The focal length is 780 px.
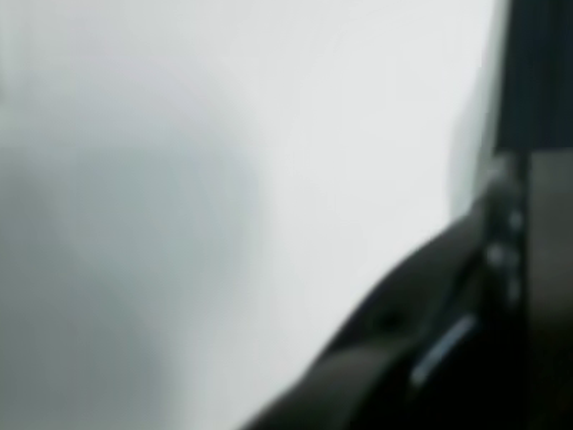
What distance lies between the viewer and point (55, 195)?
8.82 inches

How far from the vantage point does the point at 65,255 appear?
0.721ft

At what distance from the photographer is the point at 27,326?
8.60 inches

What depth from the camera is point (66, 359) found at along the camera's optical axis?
0.701ft

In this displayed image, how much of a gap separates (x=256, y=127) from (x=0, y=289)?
0.073m

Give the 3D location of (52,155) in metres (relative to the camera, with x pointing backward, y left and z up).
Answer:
(-0.227, 0.055, 0.015)

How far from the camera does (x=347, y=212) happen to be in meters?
0.199

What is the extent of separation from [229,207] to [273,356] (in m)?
0.039

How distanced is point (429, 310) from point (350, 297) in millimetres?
107

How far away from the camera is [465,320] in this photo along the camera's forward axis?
3.51 inches

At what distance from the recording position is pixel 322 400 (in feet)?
0.250

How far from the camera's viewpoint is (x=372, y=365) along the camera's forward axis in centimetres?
8.0

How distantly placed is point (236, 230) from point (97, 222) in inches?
1.38

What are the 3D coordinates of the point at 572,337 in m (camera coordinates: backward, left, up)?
(-0.092, -0.035, -0.016)

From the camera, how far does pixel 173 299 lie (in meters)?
0.209

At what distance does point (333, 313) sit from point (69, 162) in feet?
0.260

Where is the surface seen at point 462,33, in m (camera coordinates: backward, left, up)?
(-0.200, -0.045, 0.047)

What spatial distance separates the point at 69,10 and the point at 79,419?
106 mm
